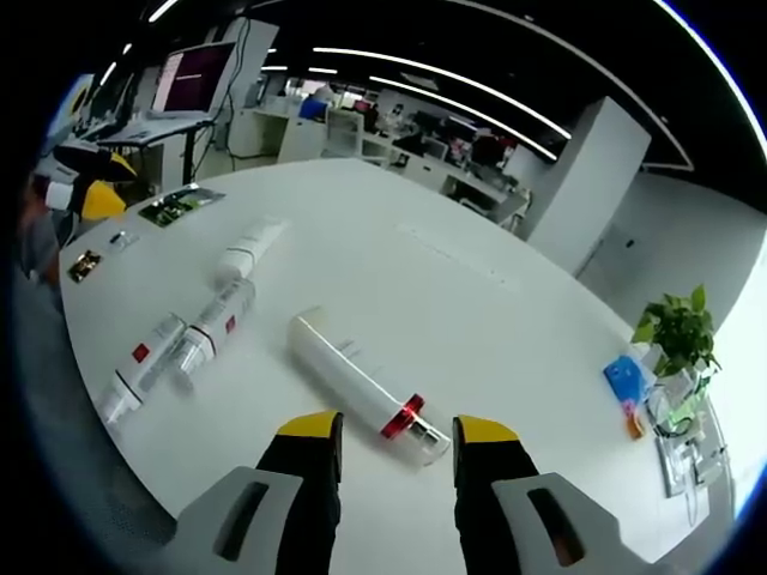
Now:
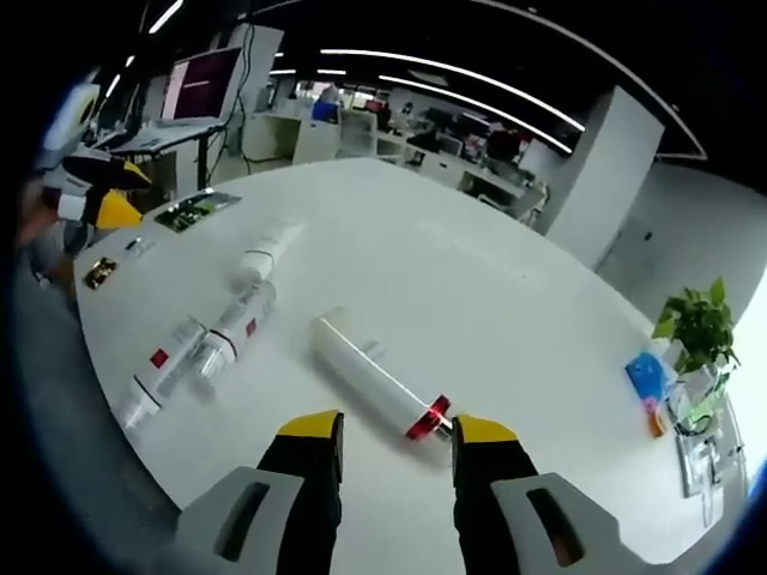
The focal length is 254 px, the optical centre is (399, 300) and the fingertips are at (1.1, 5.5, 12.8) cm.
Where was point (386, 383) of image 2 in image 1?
[361, 382]
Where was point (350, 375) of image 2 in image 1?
[327, 373]
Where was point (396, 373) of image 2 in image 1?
[370, 371]
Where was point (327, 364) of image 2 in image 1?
[304, 362]
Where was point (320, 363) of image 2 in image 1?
[297, 361]
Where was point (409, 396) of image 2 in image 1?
[384, 395]
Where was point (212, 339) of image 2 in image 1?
[192, 335]
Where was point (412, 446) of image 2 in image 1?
[387, 444]
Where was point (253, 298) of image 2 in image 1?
[233, 296]
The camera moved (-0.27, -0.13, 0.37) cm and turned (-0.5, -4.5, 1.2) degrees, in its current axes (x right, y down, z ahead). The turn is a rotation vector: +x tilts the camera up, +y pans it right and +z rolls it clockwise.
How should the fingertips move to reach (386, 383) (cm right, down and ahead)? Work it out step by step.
Same point in image 1: (361, 382)
Lens distortion: small
Without the rotation = (361, 382) rotated by (0.5, 4.5, -1.2) degrees = (383, 379)
Disparity in y = 379 - 383 = -4 px, too small to triangulate
Depth by eye ≈ 18.2 cm
Right of the camera ≈ -1.0 cm
Down from the camera ≈ 6.2 cm
From the fingertips = (right, down, depth) - fingertips = (-1.0, 6.2, 18.2) - (1.1, 5.5, 12.8) = (-2.1, 0.7, 5.4) cm
Between the fingers? no
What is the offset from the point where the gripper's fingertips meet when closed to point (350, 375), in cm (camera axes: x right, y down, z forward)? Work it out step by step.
Same point in image 1: (327, 373)
Lens distortion: small
Without the rotation = (327, 373) rotated by (0.5, 4.5, -1.2) degrees = (350, 371)
Disparity in y = 371 - 375 = -4 px, too small to triangulate
Depth by eye ≈ 19.6 cm
Right of the camera ≈ -3.9 cm
Down from the camera ≈ 6.1 cm
From the fingertips = (right, down, depth) - fingertips = (-3.9, 6.1, 19.6) - (1.1, 5.5, 12.8) = (-5.0, 0.6, 6.8) cm
Between the fingers? no
